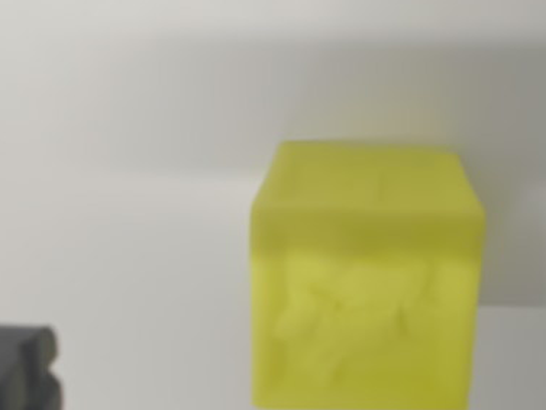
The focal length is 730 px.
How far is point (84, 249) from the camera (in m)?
0.231
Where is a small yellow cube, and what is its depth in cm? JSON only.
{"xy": [368, 231], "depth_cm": 17.0}
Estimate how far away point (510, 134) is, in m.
0.219
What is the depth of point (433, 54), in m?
0.213
